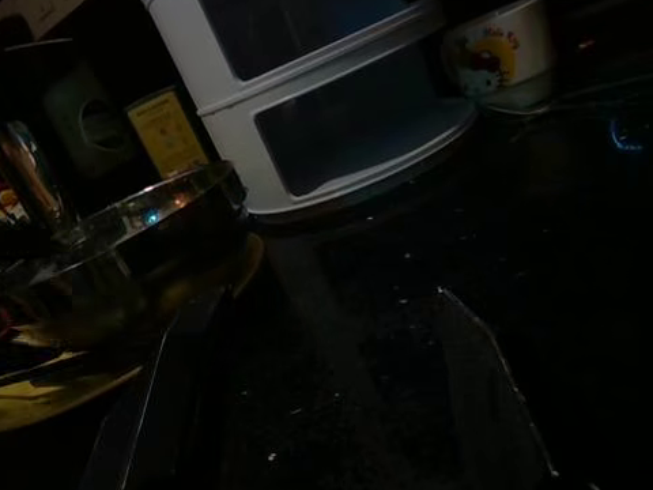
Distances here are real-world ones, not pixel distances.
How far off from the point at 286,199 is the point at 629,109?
251 mm

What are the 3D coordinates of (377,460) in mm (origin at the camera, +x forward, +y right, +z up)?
(178, 16, -68)

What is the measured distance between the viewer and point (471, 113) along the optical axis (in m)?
0.458

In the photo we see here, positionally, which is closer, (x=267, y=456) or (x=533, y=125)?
(x=267, y=456)

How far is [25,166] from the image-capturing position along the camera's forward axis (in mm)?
604

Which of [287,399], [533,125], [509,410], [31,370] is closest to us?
[509,410]

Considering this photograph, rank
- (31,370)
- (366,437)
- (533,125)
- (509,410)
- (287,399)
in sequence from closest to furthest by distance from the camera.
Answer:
(509,410) → (366,437) → (287,399) → (31,370) → (533,125)

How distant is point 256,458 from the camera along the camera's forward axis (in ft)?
0.662

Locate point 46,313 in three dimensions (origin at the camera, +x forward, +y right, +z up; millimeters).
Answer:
(276, -144, -36)

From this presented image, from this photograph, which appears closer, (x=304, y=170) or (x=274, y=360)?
(x=274, y=360)

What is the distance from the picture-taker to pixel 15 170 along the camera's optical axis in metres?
0.607

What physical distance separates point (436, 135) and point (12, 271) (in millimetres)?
318

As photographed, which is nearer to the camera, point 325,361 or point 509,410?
point 509,410

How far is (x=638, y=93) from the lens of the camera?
15.44 inches

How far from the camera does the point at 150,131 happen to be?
675 millimetres

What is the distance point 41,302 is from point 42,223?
417mm

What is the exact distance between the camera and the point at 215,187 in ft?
1.016

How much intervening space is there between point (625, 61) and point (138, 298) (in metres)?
0.439

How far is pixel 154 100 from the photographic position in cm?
66.6

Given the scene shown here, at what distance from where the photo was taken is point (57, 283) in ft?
0.876

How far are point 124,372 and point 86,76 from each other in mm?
485

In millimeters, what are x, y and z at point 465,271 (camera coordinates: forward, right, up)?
(269, 66, -12)

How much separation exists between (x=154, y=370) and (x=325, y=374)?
0.162 m
